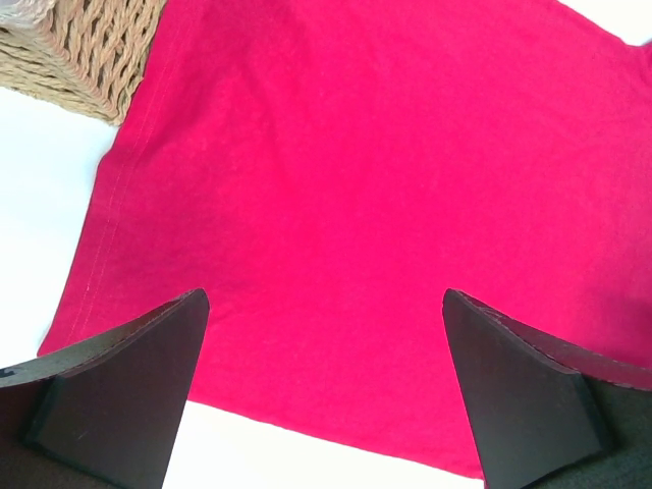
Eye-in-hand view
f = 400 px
The surface at (343, 438) — depth? Round it. Spell it out.
=> Thirty-four centimetres.
What's the distance to the surface at (342, 175) from the camera position? Round it. Spell it out.
=> Thirty-four centimetres.
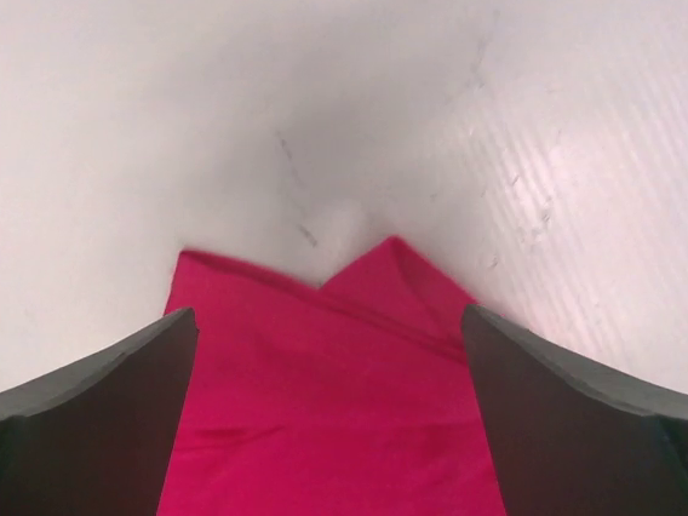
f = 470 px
The surface at (242, 45) — depth? Round it. Spell it out.
=> Twenty centimetres.
What's the distance to the surface at (451, 348) from the camera position? Round it. Spell it out.
=> Twenty-two centimetres.
